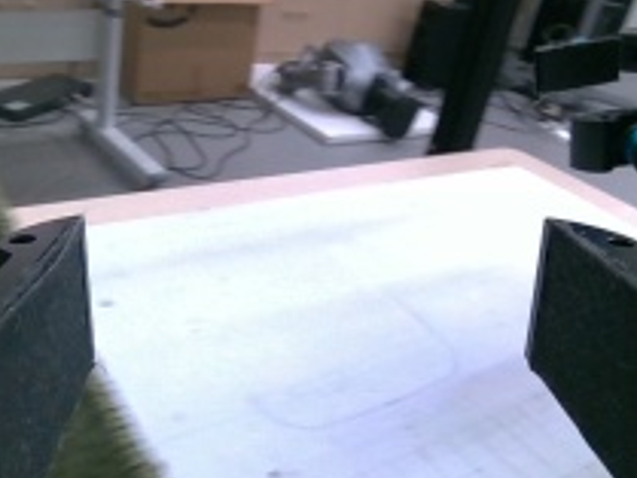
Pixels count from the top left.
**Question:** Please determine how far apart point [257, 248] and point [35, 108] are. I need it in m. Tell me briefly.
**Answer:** 1.98 m

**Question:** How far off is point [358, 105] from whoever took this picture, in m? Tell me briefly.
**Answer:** I'd estimate 2.69 m.

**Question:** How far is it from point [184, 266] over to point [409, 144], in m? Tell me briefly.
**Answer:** Straight line: 2.26 m.

